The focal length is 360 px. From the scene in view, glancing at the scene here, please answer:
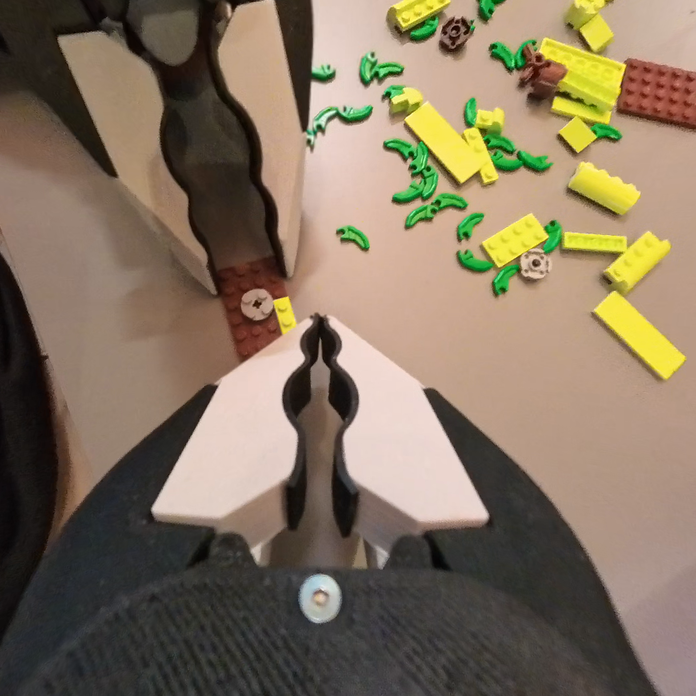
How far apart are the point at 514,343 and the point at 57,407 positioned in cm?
24.3

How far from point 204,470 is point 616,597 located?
21.1 centimetres

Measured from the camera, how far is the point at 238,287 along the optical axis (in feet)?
0.59

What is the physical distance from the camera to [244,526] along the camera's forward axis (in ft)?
0.21

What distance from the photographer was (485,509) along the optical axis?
2.65 inches

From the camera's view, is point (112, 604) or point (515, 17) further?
point (515, 17)

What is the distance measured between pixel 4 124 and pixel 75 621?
25.7 centimetres

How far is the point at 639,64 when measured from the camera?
0.22 metres

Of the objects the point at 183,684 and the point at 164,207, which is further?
the point at 164,207

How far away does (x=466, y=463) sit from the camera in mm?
76

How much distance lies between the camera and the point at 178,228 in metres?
0.14

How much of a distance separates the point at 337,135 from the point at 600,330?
0.17 meters

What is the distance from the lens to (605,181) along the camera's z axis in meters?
0.20

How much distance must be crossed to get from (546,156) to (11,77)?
11.73 inches

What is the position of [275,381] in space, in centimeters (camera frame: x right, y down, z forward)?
(-2.0, 0.9, 9.5)

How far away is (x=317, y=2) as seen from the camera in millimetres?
208

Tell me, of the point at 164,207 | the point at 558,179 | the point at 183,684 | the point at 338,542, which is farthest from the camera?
the point at 558,179

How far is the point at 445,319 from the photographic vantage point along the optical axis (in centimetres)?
19.0

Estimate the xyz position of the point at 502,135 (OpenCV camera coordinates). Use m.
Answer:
(0.084, -0.118, 0.207)

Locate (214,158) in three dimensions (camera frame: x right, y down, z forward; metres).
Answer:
(-0.073, -0.103, 0.190)

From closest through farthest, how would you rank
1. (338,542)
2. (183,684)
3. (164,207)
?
(183,684)
(164,207)
(338,542)

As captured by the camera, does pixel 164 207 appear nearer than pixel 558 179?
Yes

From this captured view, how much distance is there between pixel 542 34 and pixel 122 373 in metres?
0.30
